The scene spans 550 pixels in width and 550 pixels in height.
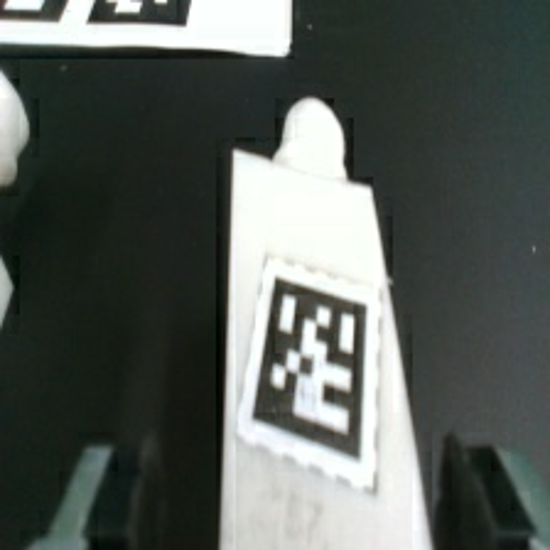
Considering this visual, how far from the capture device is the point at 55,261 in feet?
0.432

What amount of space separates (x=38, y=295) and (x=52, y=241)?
14 mm

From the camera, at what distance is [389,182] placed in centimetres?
14.8

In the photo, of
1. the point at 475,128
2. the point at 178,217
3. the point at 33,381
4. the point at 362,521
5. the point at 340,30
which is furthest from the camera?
the point at 340,30

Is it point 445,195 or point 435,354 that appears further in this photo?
point 445,195

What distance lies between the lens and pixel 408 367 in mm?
118

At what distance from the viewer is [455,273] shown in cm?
13.2

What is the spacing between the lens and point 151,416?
0.110 metres

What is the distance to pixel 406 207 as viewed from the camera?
143mm

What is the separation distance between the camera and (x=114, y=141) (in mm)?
156

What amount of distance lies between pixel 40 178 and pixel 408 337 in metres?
0.137

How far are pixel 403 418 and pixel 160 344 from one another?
0.250 ft

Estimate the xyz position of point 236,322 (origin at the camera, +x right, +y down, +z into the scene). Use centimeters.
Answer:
(-0.9, 0.6, 8.0)

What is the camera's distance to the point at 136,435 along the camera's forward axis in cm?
10.8

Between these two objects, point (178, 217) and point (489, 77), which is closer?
point (178, 217)

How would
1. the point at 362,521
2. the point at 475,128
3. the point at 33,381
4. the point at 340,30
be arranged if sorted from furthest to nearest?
the point at 340,30 > the point at 475,128 > the point at 33,381 > the point at 362,521

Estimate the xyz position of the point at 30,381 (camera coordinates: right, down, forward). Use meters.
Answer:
(-0.073, 0.018, 0.114)

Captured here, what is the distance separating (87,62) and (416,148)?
0.477ft

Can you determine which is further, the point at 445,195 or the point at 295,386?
the point at 445,195

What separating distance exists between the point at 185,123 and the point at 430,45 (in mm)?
117

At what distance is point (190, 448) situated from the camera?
0.107 metres

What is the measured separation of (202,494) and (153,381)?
0.026 metres

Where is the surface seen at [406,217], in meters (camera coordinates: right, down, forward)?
(0.046, -0.011, 0.142)
